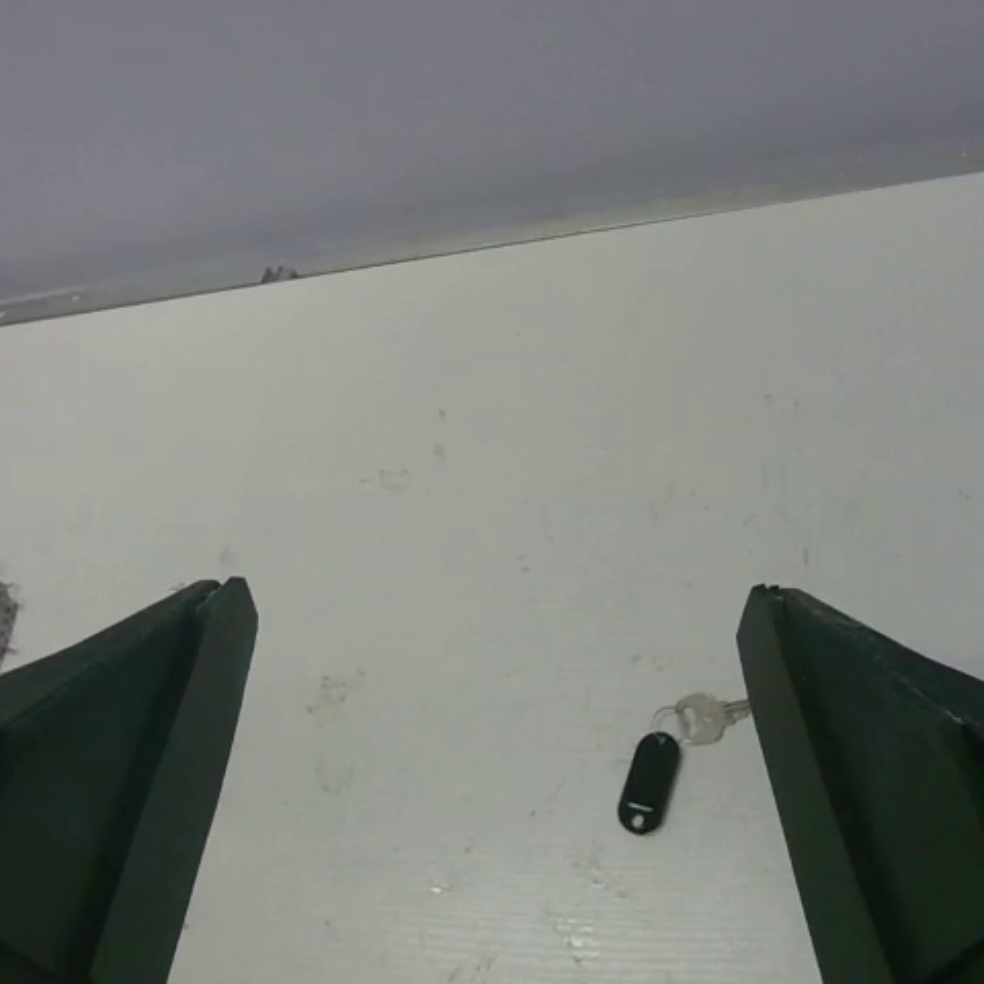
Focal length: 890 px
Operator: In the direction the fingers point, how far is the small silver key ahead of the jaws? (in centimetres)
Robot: 11.0
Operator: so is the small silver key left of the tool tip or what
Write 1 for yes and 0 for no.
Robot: 0
